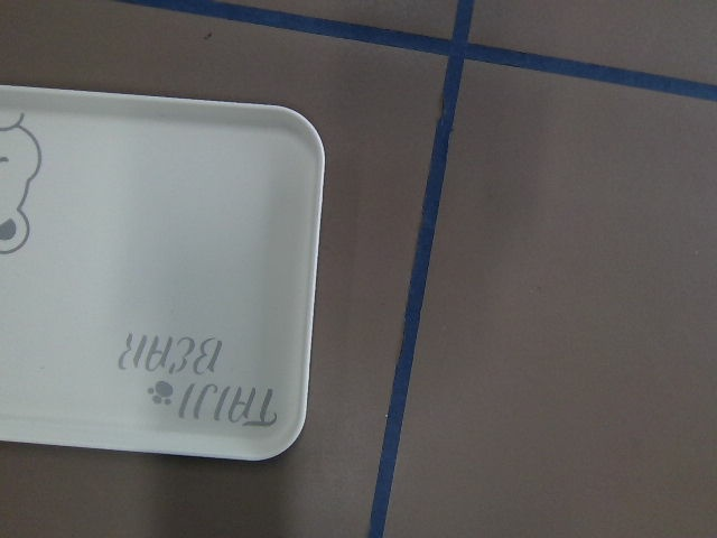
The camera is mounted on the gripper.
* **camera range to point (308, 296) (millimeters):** 335
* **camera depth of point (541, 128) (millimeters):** 336
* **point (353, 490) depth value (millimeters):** 344
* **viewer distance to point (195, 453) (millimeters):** 337
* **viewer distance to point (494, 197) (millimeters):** 337
